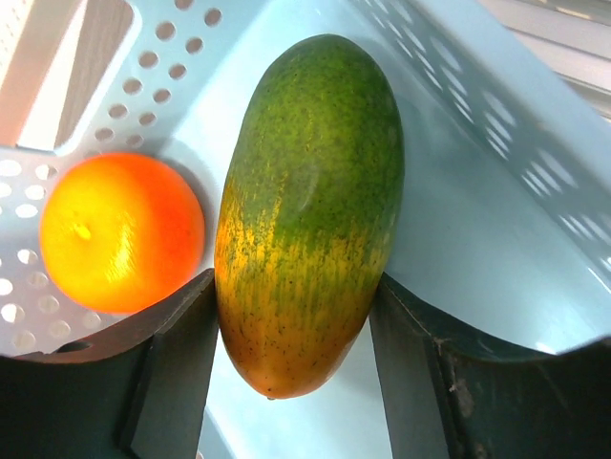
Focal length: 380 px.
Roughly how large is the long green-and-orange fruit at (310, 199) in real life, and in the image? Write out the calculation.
True span ~ 11.5 cm
Edges: (274, 398), (341, 38)
Span in pixels = sqrt((341 - 274)**2 + (398 - 38)**2) = 366 px
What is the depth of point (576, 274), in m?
0.120
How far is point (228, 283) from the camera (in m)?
0.112
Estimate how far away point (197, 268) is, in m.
0.192
